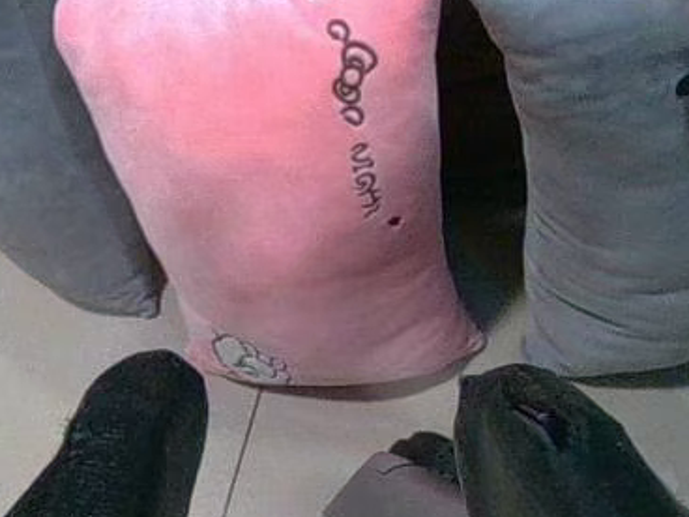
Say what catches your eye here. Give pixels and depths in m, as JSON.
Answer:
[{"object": "pink pillow", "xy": [294, 147], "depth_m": 0.475}]

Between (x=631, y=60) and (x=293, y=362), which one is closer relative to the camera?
(x=631, y=60)

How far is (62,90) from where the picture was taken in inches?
22.11

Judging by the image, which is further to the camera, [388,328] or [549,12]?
[388,328]

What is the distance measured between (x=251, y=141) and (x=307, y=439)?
319 millimetres

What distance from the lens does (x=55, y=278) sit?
77.0 centimetres

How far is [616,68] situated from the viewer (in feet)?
1.419

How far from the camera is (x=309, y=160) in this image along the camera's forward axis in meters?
0.478

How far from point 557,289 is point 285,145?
0.863 feet

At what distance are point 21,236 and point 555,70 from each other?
50.4 cm

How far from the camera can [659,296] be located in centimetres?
55.6

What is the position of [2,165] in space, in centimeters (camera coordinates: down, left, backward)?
(-7.7, 28.4, -61.1)

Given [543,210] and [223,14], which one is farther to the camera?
[543,210]

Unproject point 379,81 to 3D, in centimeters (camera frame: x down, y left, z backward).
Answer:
(-10.0, -1.9, -44.9)

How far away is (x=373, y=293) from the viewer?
0.561 m

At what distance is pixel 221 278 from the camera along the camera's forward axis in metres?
0.573

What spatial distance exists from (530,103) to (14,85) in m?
0.365

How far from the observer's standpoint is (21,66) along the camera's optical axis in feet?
1.783
